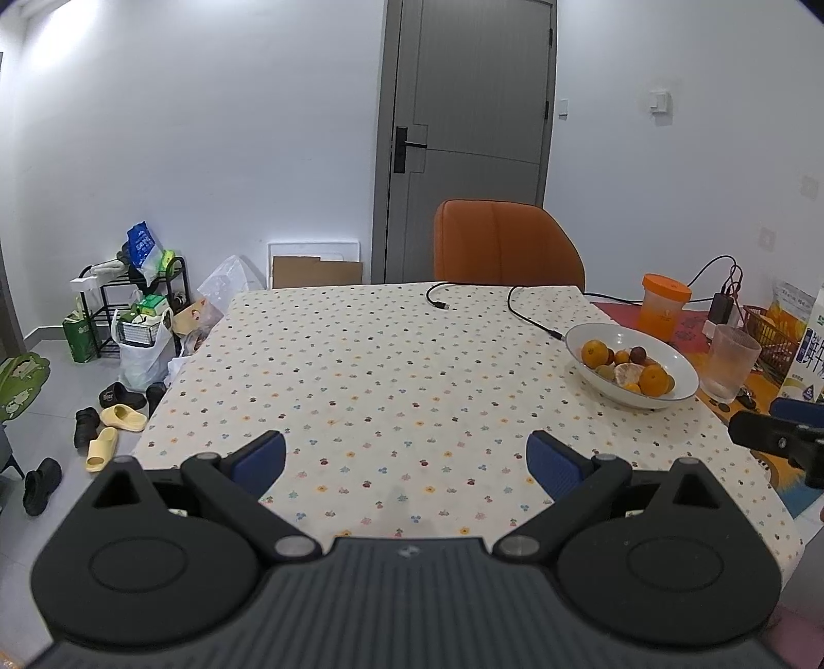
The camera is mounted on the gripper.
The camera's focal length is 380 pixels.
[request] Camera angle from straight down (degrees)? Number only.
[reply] 63
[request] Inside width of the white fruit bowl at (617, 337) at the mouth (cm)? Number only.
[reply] 19
